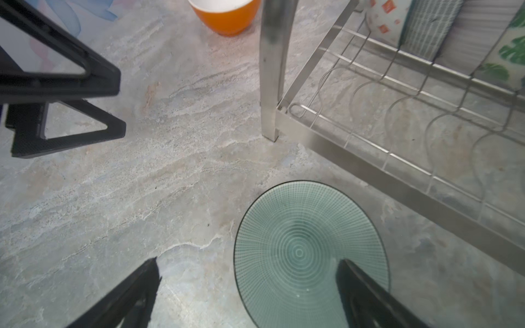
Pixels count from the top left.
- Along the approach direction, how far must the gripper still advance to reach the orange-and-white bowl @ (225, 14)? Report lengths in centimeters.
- 25.1 centimeters
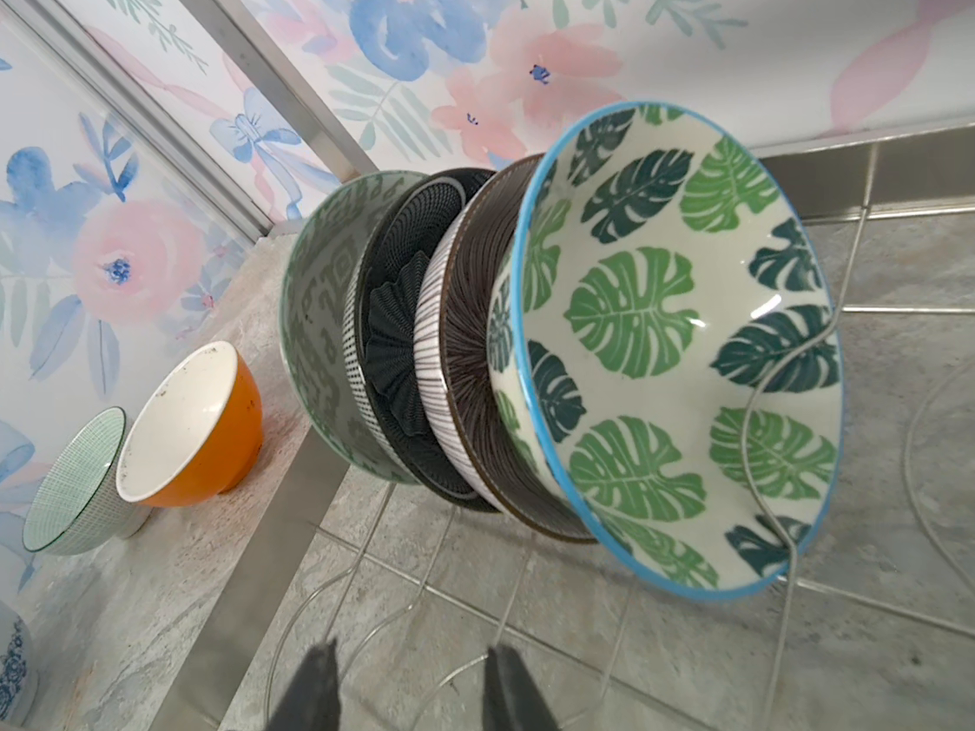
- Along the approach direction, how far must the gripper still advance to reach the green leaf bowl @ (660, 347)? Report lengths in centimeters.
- 11.9 centimeters
